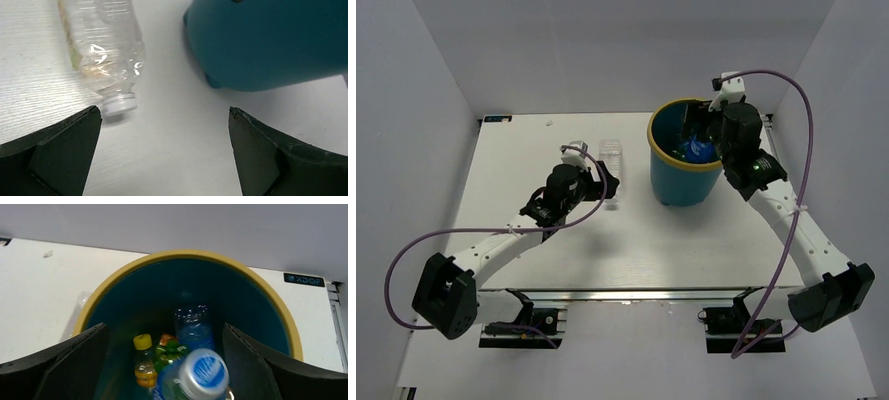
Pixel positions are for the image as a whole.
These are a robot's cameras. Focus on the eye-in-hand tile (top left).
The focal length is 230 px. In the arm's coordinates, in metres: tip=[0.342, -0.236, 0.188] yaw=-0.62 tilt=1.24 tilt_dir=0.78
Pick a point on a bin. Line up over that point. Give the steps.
Bin: at (281, 19)
Spot straight below the gripper: (106, 136)
Offset right in the image ≈ 0.113 m
Offset up in the image ≈ 0.097 m
Image right, in the arm's axes = (cos(yaw), sin(yaw)) = (cos(-0.62), sin(-0.62)) = (0.814, -0.581)
Image up, in the arm's axes = (-sin(yaw), cos(yaw)) = (0.581, 0.814)
Move = offset right · image right + offset up · image up = 0.113 · (0.814, -0.581) + 0.097 · (0.581, 0.814) = (0.148, 0.013) m
Goal = tip + move = (0.342, -0.236) + (0.148, 0.013) = (0.490, -0.223) m
Length of the move = √(0.148² + 0.013²) = 0.149 m
Already lined up (within 0.02 m)? 0.149 ≥ 0.02, so no
